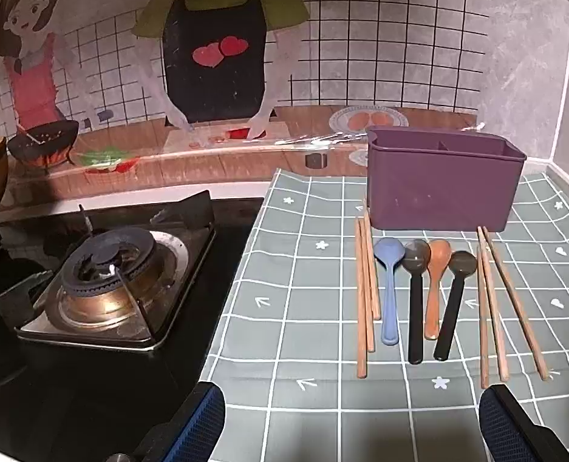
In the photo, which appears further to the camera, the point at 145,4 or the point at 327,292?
the point at 145,4

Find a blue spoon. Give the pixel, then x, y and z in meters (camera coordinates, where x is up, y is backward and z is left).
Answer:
[389, 287], at (-0.052, -0.335, -0.097)

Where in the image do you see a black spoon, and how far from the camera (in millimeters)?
[454,305], 314 millimeters

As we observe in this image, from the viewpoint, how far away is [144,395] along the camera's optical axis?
0.259 metres

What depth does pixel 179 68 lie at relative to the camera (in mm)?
533

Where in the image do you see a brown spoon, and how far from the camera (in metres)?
(436, 281), 0.338 metres

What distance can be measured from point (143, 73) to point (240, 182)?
0.824 ft

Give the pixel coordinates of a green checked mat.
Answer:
(380, 457)

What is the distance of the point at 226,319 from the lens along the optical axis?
32.6 centimetres

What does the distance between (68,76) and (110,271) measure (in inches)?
16.83

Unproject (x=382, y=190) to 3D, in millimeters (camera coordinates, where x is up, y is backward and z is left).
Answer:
(47, -415, -110)

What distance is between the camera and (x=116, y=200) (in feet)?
1.979

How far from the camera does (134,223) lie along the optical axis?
0.514 meters

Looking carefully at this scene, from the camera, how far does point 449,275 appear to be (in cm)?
35.4

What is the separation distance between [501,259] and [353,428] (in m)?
0.270

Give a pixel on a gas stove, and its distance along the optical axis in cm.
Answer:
(107, 281), 33.9 cm

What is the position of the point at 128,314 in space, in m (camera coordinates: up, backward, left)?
(-0.075, -0.334, 0.153)

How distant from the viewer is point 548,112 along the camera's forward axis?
0.471m

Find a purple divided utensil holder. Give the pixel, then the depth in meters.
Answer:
[445, 190], 0.402 meters

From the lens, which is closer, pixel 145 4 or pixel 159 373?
pixel 159 373

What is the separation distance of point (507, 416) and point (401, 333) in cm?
22.7

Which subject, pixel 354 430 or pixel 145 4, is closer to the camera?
pixel 354 430

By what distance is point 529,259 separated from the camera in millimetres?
366
